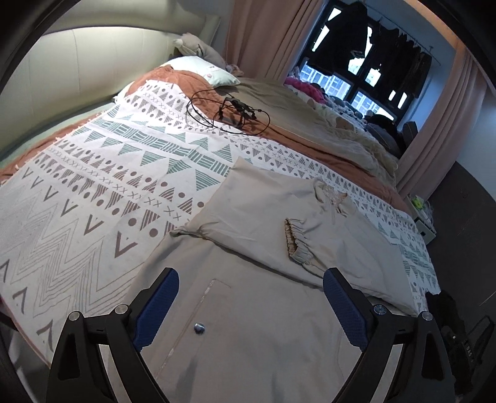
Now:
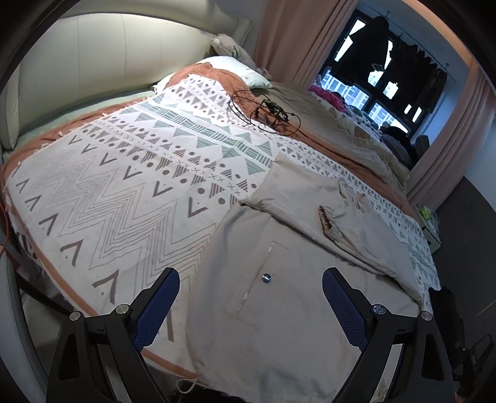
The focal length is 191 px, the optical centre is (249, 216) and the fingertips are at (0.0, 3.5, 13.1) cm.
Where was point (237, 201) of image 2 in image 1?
[170, 232]
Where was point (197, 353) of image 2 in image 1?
out of view
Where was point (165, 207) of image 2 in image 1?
[93, 247]
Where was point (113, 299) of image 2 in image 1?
[51, 348]
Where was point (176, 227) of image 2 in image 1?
[102, 270]
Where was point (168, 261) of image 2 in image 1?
[93, 310]
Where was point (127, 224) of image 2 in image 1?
[60, 269]
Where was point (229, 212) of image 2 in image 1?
[156, 248]
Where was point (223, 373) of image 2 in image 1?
out of view
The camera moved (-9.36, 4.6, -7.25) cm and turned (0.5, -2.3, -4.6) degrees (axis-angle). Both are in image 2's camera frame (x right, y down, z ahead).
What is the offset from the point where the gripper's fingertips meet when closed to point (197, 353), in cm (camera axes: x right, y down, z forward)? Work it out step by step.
Match in image 1: out of view, so can't triangulate
Estimated depth: about 15.9 cm
Right of the camera: about -5.4 cm
Down from the camera: about 14.6 cm
From the fingertips = (right, down, depth) - fingertips = (-5.4, 14.6, 15.9) - (0.0, 3.5, 13.1) = (-5.4, 11.1, 2.8) cm
Between the fingers? no
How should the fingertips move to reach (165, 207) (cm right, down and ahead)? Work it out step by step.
Match in image 1: (93, 247)
Lens distortion: too large to triangulate
Estimated depth: about 30.1 cm
Right of the camera: about -14.1 cm
Down from the camera: about -1.4 cm
From the fingertips = (right, down, depth) - fingertips = (-14.1, -1.4, 30.1) - (0.0, 3.5, 13.1) = (-14.1, -4.9, 17.0) cm
Between the fingers? no
